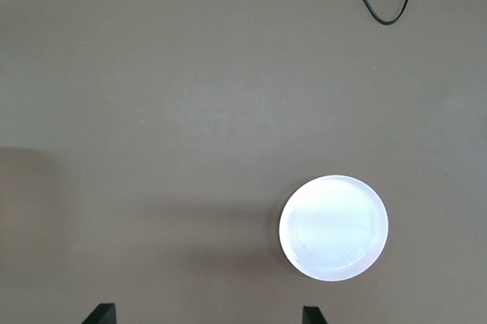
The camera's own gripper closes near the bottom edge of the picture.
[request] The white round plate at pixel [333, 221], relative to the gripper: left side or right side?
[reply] Right
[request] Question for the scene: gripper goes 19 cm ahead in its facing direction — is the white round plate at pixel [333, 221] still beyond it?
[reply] Yes
